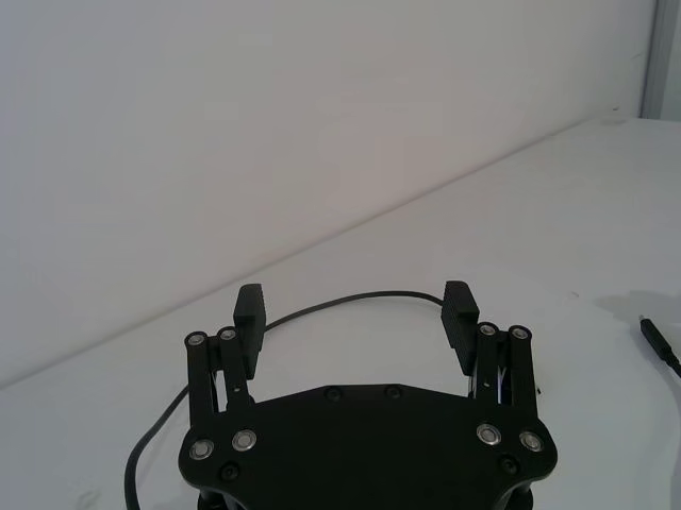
Can you tell if the spot at pixel (472, 458) is more than 6.6 centimetres away from the camera?
=> Yes.
Which one's nearer, the spot at pixel (299, 153) or the spot at pixel (291, 346)?
=> The spot at pixel (291, 346).
What distance separates the spot at pixel (516, 294) from the camera (cm)?
=> 36.4 centimetres.
Compute the norm of the vector from the spot at pixel (516, 294) to the spot at pixel (376, 393). Give it in cm.
=> 29.0 centimetres.
Would you say the spot at pixel (376, 393) lies more than 30 centimetres from where the camera is?
=> No.
Tell me which of the spot at pixel (100, 45) and the spot at pixel (553, 176) is more distant from the lens.
=> The spot at pixel (553, 176).
Between the spot at pixel (291, 346) and the spot at pixel (299, 153), what's the distance (cm)?
=> 21.0 centimetres.
